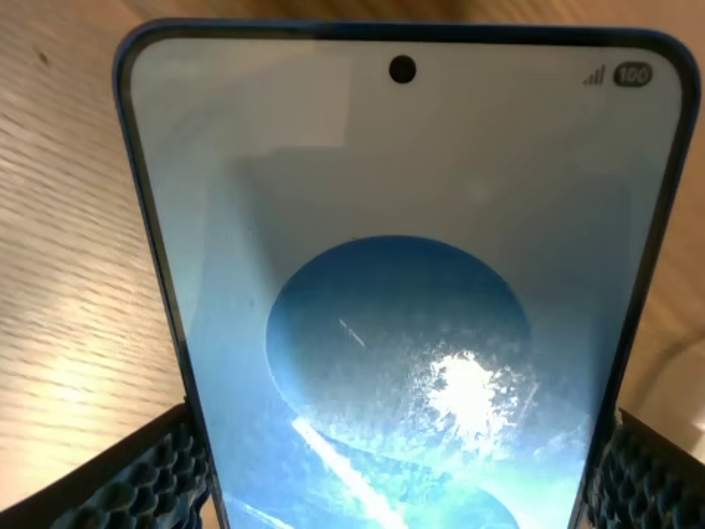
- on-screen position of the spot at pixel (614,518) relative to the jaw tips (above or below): below
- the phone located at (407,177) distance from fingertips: 2.1in
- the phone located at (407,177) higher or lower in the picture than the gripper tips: higher
